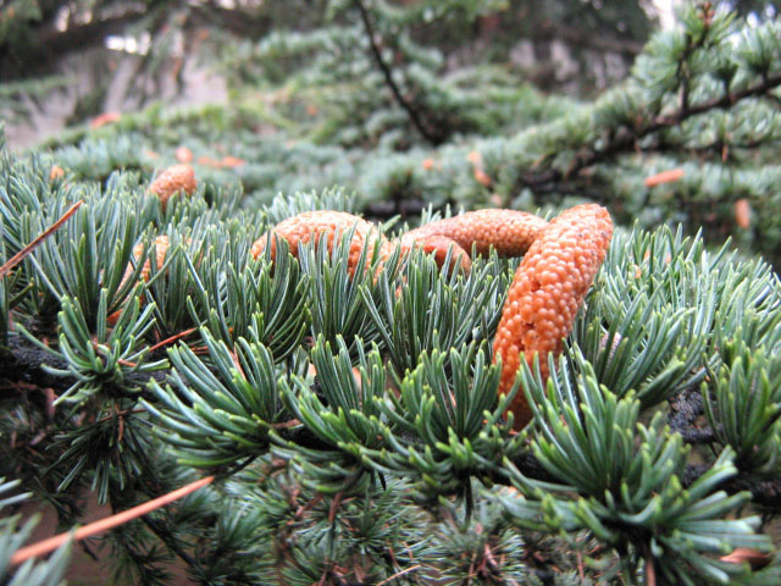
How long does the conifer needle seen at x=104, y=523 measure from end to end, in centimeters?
3.5
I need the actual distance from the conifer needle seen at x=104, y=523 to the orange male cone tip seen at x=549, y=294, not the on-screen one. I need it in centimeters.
8.7
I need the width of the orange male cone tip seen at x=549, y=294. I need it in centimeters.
1.4
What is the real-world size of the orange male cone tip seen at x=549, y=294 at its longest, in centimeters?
4.5
